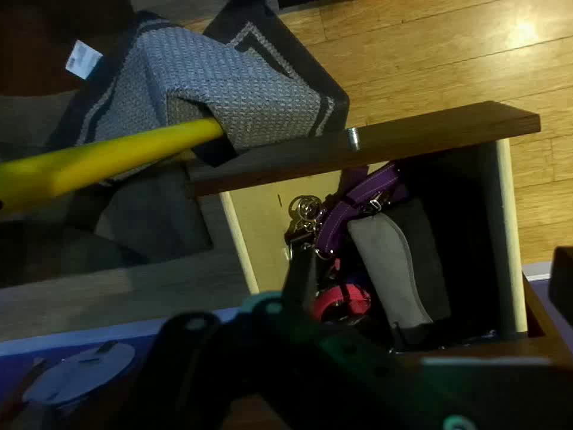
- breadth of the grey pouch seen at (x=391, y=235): 9.1 cm
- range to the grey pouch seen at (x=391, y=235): 55.2 cm
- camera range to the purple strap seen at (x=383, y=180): 58.3 cm
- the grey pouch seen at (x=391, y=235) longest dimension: 17.0 cm
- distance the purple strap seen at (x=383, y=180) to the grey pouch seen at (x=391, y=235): 7.8 cm
